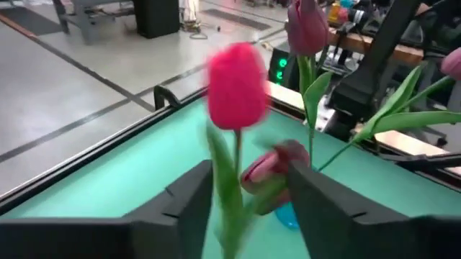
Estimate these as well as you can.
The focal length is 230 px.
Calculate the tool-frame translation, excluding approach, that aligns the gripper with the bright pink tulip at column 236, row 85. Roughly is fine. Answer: Aligning the claw with the bright pink tulip at column 236, row 85 in the end effector's frame takes 0.01 metres to the left and 0.04 metres up.
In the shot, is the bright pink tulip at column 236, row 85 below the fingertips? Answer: No.
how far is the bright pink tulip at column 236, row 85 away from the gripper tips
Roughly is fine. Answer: The straight-line distance between the gripper tips and the bright pink tulip at column 236, row 85 is 0.04 metres.
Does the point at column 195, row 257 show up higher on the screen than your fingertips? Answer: No.
